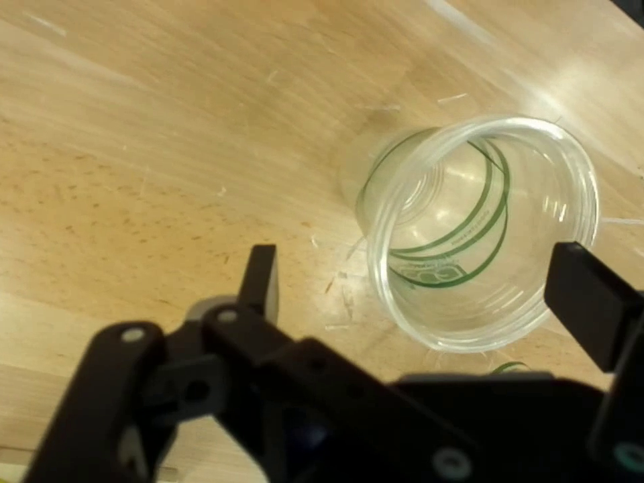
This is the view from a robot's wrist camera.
How far does point (265, 104) lie from the point of view of this shot in metres?
Around 0.259 m
How far into the scene is point (193, 139), counting from the camera in metres?
Around 0.257 m
How far back from the lens is point (122, 131) in metres?
Around 0.247 m
Of point (227, 346) and point (25, 441), which one is farther from the camera?
Point (25, 441)
